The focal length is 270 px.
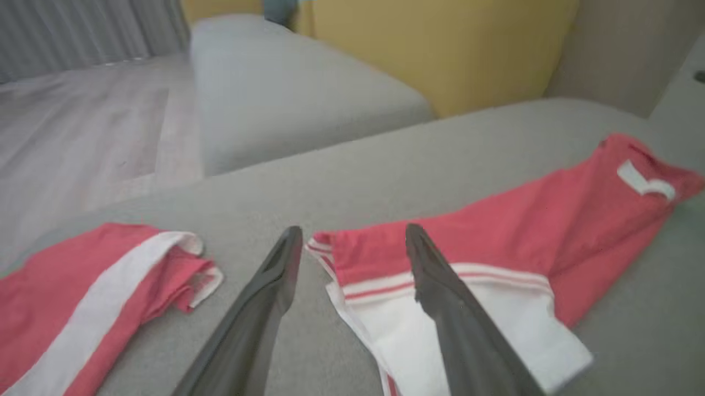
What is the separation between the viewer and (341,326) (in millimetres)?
207

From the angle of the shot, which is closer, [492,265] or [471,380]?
[471,380]

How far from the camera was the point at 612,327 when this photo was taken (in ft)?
0.674

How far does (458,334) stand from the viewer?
0.213ft

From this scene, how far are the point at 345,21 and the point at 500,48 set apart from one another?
0.713 meters

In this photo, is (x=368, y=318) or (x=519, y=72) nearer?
(x=368, y=318)

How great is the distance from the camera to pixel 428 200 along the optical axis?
306mm

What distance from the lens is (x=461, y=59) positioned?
0.614 meters

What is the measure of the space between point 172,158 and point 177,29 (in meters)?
2.529

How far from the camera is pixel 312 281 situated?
9.28 inches

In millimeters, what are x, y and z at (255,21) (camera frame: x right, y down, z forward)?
(-624, -1223, 1698)

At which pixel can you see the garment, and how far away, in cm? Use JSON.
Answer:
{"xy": [495, 220], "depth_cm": 25.4}

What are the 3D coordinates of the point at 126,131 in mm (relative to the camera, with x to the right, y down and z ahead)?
(-1193, -419, 1377)

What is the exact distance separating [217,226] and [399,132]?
322mm

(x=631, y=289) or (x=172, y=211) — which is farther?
(x=172, y=211)

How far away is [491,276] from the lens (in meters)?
0.206

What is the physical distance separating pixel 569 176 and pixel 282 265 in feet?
1.115

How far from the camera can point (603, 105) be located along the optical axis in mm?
590
